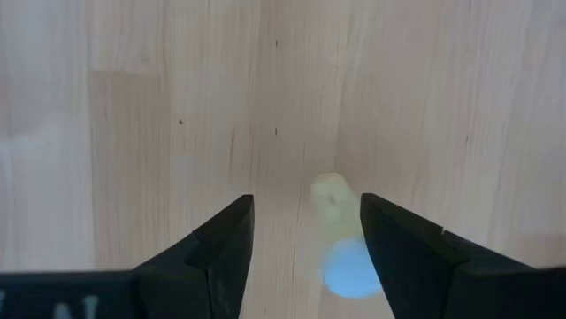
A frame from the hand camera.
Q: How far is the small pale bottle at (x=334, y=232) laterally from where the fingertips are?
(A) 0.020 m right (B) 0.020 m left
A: A
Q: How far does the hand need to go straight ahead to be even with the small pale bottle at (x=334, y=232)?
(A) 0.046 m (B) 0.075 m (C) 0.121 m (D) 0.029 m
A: A
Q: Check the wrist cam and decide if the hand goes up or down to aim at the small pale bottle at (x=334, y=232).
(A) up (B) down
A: B
